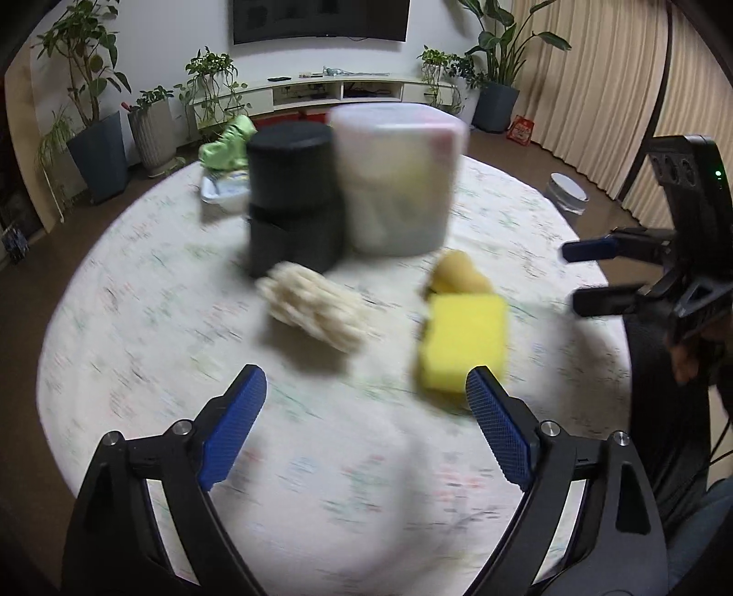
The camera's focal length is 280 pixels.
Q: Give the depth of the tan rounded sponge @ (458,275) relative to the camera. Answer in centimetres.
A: approx. 20.5 centimeters
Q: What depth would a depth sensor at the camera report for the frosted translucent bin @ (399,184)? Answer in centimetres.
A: approx. 20.4 centimeters
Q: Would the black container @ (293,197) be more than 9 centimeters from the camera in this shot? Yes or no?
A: yes
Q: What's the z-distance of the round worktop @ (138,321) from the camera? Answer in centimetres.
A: approx. 18.9 centimeters
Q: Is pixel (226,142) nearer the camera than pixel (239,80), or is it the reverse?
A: pixel (226,142)
